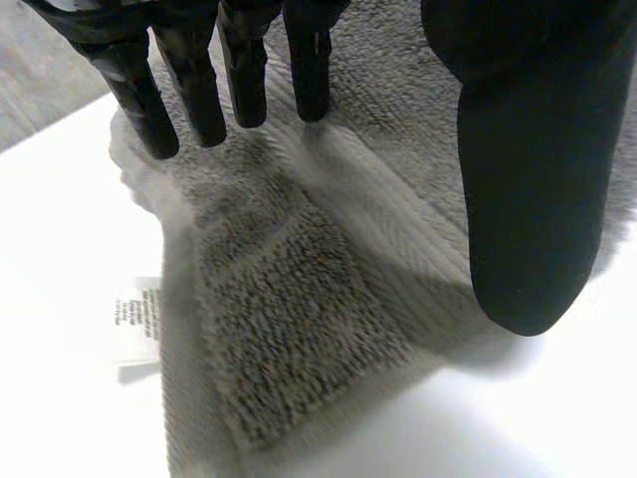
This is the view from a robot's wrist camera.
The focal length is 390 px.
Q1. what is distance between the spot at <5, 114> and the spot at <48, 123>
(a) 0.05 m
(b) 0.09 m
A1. a

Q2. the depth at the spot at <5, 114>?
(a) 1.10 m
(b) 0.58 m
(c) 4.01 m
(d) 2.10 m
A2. b

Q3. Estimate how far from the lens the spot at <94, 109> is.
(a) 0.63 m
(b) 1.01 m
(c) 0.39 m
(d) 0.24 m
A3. a

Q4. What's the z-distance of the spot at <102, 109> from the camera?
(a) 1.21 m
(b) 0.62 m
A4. b

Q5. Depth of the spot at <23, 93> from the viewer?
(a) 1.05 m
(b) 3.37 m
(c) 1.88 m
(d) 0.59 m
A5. d

